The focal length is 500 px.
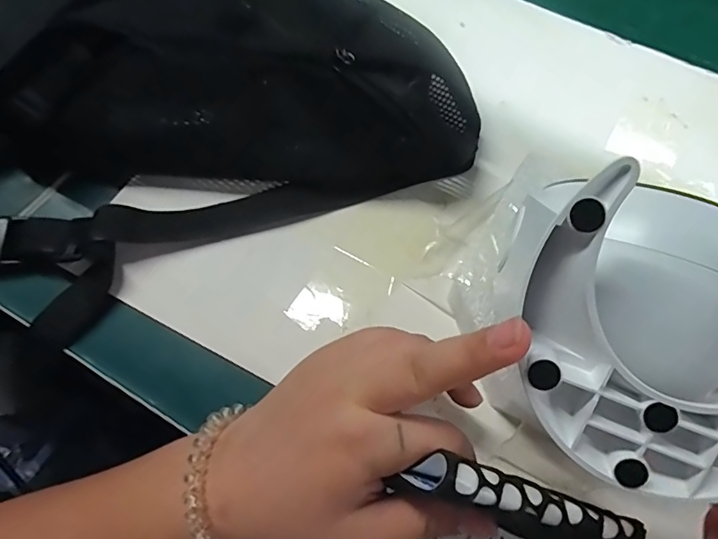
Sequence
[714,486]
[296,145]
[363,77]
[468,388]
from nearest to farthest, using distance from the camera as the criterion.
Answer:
[714,486]
[468,388]
[363,77]
[296,145]

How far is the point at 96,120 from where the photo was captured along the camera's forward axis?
0.973 feet

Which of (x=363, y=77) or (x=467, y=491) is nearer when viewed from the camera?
(x=467, y=491)

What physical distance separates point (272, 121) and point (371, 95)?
0.068 metres

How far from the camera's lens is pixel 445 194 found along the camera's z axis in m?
0.313

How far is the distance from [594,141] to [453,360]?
0.236 metres

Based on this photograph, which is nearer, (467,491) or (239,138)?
(467,491)

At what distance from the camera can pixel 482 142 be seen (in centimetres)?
32.7

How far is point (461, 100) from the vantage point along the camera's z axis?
0.313 meters

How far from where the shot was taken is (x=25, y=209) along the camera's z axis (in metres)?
0.309

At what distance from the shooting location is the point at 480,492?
17.3cm

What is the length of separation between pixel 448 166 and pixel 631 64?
178 millimetres

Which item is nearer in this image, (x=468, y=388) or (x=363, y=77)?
(x=468, y=388)

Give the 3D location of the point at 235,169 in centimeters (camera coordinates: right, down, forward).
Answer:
(-7.7, -6.4, 31.6)

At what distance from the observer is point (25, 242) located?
0.293m

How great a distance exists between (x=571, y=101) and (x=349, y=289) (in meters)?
0.214

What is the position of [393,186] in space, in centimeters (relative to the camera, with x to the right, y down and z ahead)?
(2.2, -5.3, 31.0)

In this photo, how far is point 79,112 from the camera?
0.965 feet

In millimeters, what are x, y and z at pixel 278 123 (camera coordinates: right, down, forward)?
(-49, -90, 304)

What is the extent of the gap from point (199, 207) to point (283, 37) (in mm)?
114

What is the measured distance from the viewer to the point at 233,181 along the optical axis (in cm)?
31.7

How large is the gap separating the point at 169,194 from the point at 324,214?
0.319ft

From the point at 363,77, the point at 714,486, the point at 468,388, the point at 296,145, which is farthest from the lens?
the point at 296,145
